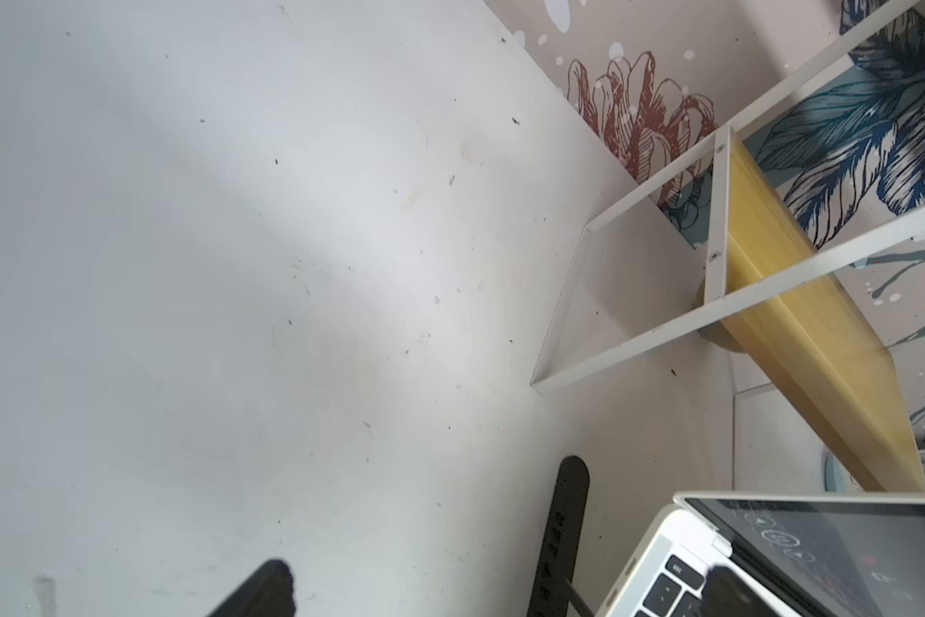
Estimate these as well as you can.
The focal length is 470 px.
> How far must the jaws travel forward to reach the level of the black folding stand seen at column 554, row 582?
The black folding stand seen at column 554, row 582 is 14.1 centimeters ahead.
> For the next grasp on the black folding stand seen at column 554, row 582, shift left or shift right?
Hmm, right.
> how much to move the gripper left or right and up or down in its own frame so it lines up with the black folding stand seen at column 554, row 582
To center the black folding stand seen at column 554, row 582 on the tool axis, the gripper moves 3.4 centimeters right and 19.8 centimeters down.
